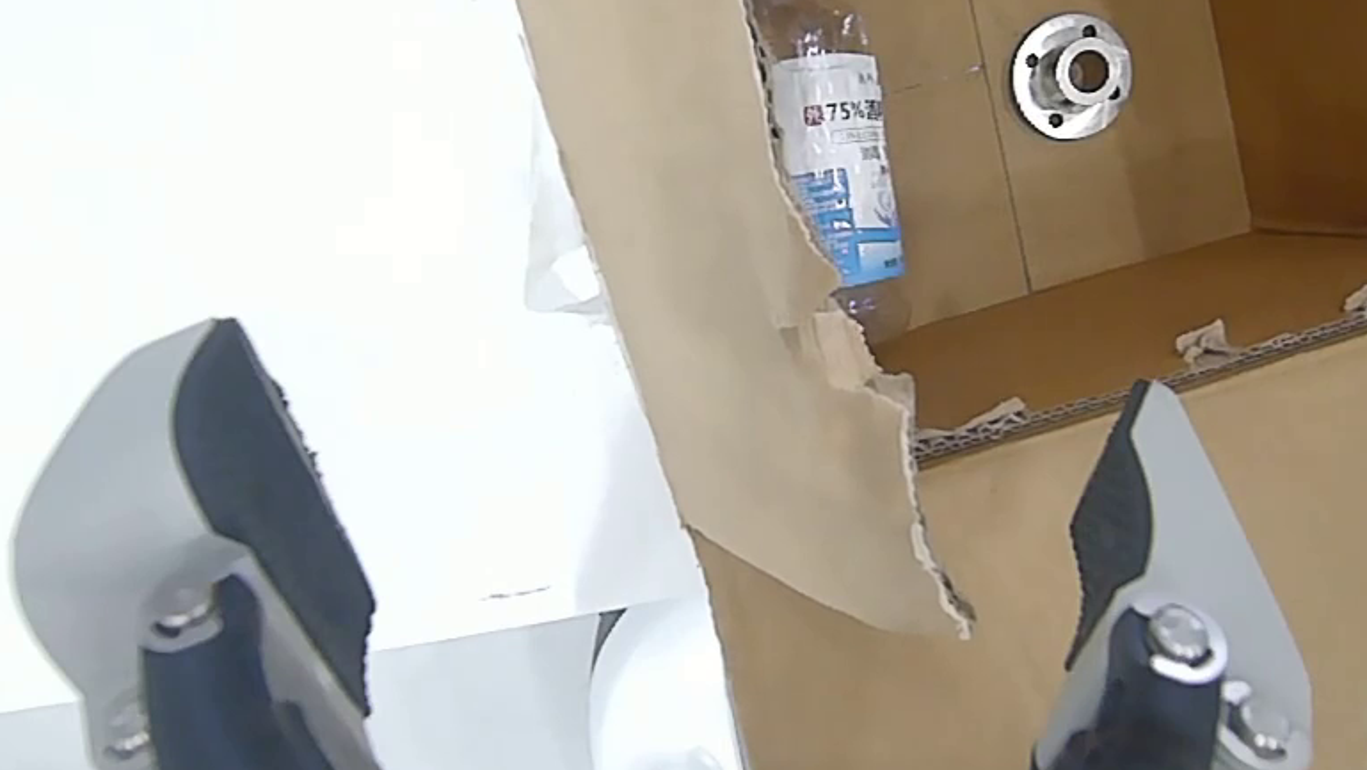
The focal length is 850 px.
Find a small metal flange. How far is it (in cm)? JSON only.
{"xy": [1069, 70], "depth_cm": 38.6}
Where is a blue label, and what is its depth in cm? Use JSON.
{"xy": [832, 146], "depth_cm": 33.5}
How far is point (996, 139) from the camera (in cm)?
39.8
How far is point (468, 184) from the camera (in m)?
0.40
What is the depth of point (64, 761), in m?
1.05
